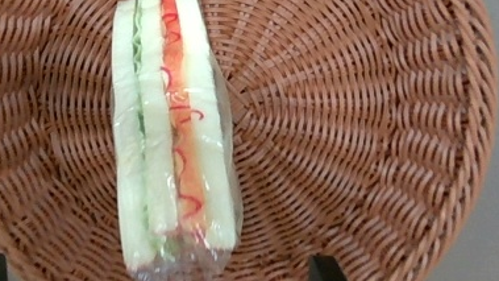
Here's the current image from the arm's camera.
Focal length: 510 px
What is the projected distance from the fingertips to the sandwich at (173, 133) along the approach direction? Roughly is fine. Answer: Roughly 7 cm ahead of the tips.
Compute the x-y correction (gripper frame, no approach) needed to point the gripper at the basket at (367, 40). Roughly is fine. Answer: Aligning the claw with the basket at (367, 40) in gripper coordinates takes 11 cm to the right and 6 cm up.
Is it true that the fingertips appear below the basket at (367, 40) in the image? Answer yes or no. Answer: Yes.
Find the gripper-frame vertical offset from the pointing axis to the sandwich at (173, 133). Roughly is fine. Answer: The up/down offset of the sandwich at (173, 133) from the tool axis, in the gripper's frame, is 3 cm up.
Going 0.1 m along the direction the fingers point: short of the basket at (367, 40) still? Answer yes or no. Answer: Yes
